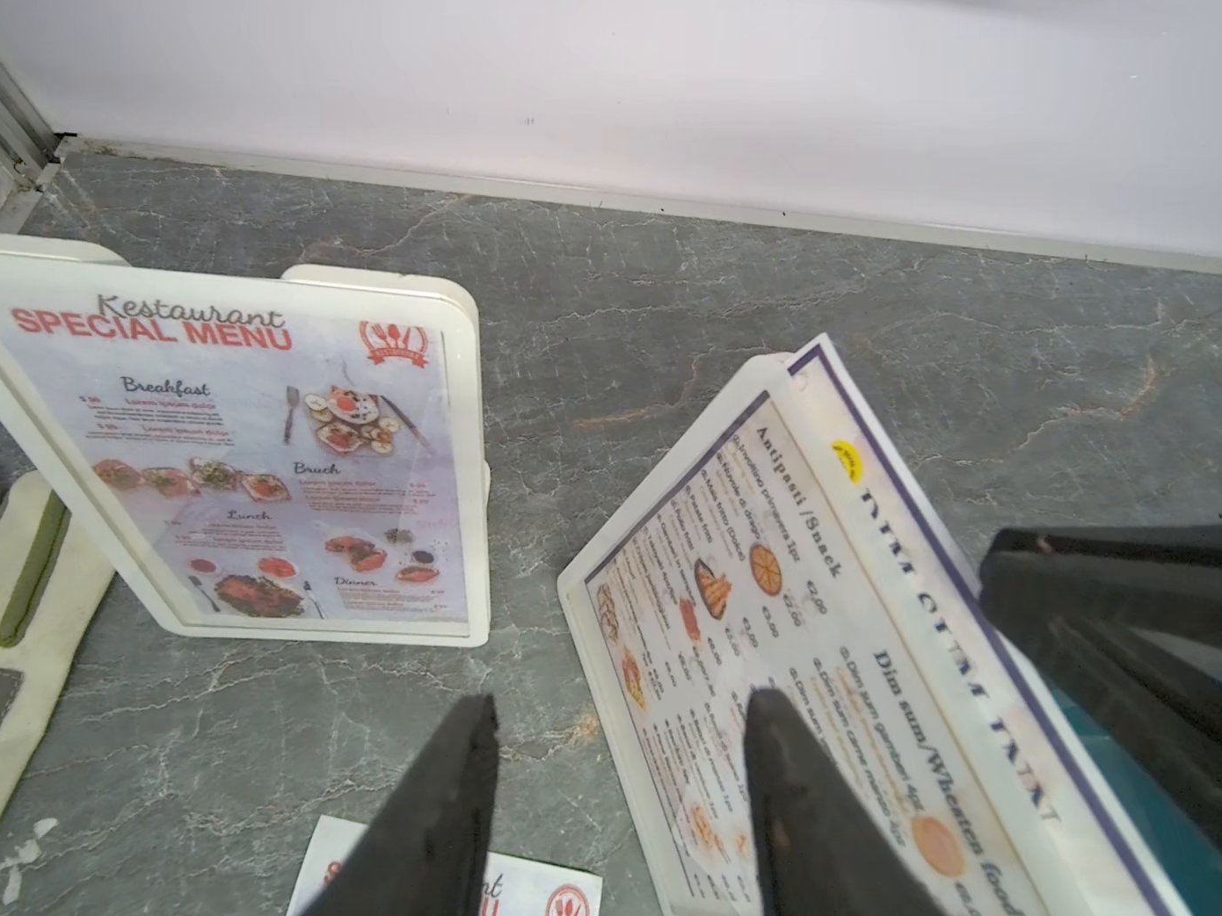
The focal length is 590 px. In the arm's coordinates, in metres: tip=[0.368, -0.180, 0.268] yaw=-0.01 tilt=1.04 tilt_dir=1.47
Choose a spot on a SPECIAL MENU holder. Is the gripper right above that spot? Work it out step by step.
SPECIAL MENU holder: at (246, 424)
Going straight down, the gripper lands at: (536, 771)
Error right in the picture ≈ -0.117 m
Error up in the picture ≈ 0.097 m
Picture right, in the arm's axes = (cos(yaw), sin(yaw)) = (cos(-0.01), sin(-0.01)) = (1.000, -0.010)
Picture up, in the arm's axes = (-sin(yaw), cos(yaw)) = (0.010, 1.000)
Move = error right · picture right + error up · picture up = -0.117 · (1.000, -0.010) + 0.097 · (0.010, 1.000) = (-0.116, 0.098) m
New position = tip + move = (0.368, -0.180) + (-0.116, 0.098) = (0.252, -0.082) m
Distance to move = √((-0.116)² + 0.098²) = 0.152 m
Lined up (within 0.02 m)? 0.152 ≥ 0.02, so no
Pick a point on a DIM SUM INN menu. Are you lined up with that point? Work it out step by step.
DIM SUM INN menu: at (774, 566)
Going straight down, the gripper lands at: (536, 771)
Error right in the picture ≈ 0.062 m
Error up in the picture ≈ 0.047 m
Picture right, in the arm's axes = (cos(yaw), sin(yaw)) = (cos(-0.01), sin(-0.01)) = (1.000, -0.010)
Picture up, in the arm's axes = (-sin(yaw), cos(yaw)) = (0.010, 1.000)
Move = error right · picture right + error up · picture up = 0.062 · (1.000, -0.010) + 0.047 · (0.010, 1.000) = (0.062, 0.046) m
New position = tip + move = (0.368, -0.180) + (0.062, 0.046) = (0.430, -0.134) m
Distance to move = √(0.062² + 0.046²) = 0.077 m
Lined up (within 0.02 m)? 0.077 ≥ 0.02, so no
